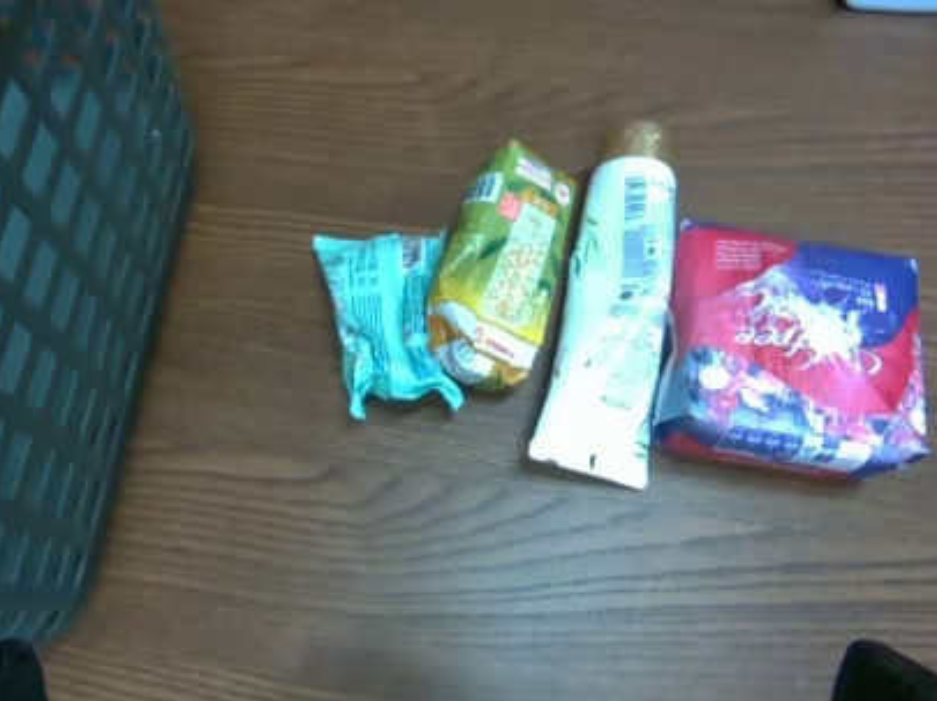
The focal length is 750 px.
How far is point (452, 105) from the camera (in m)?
0.509
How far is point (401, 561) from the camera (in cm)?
42.0
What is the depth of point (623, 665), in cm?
40.0
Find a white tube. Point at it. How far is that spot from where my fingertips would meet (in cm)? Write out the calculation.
Where the fingertips would meet: at (416, 684), depth: about 9.5 cm
White tube: at (593, 438), depth: about 41.1 cm
Forward = object depth - fingertip depth = 41.1 - 9.5 = 31.6 cm
Right of the fingertips: about 9.4 cm
Down from the fingertips: about -2.3 cm
Straight-line distance = sqrt(forward^2 + right^2 + down^2) = sqrt(31.6^2 + 9.4^2 + (-2.3)^2) = 33.0 cm
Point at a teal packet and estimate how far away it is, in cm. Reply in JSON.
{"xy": [378, 269], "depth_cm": 44.4}
